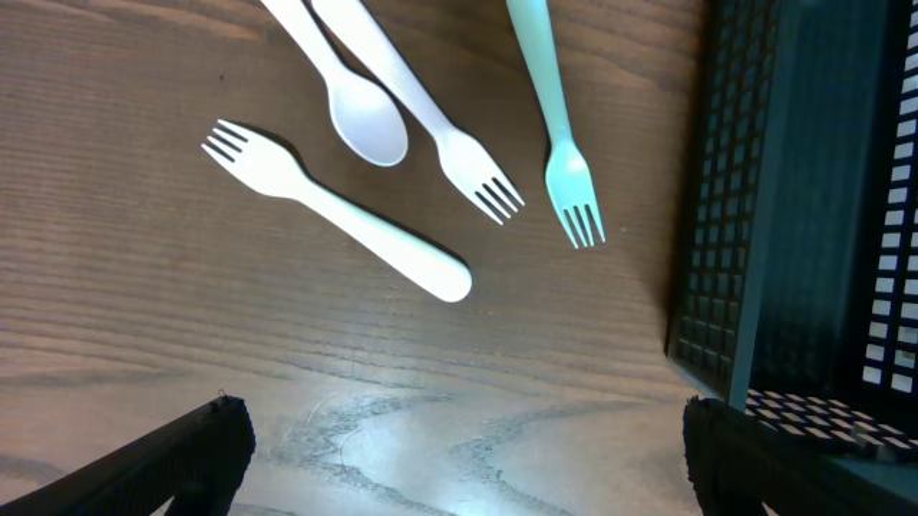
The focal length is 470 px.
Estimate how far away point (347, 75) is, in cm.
24.6
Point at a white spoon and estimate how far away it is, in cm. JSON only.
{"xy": [367, 121], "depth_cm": 24.8}
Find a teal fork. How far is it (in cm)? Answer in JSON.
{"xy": [568, 181], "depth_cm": 25.7}
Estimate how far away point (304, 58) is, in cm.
24.8
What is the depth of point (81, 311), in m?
0.238
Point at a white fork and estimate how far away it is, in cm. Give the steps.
Position in the image: (253, 158)
Opposite edges: (212, 132), (465, 295)
Size in pixels = sqrt((465 - 212)^2 + (295 - 132)^2) = 301 px
Physical size: about 15.9 cm
Depth = focal length * physical size / size in pixels = 470 * 15.9 / 301 = 24.8 cm
